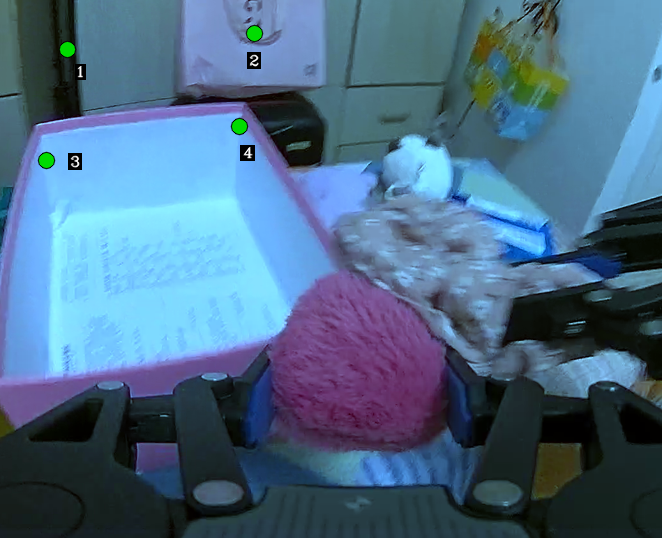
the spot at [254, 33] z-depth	91.7 centimetres
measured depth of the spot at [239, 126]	44.2 centimetres
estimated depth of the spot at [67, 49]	90.6 centimetres
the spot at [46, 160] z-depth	38.1 centimetres
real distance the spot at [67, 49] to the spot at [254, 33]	45.8 centimetres
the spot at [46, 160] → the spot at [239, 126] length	19.3 centimetres
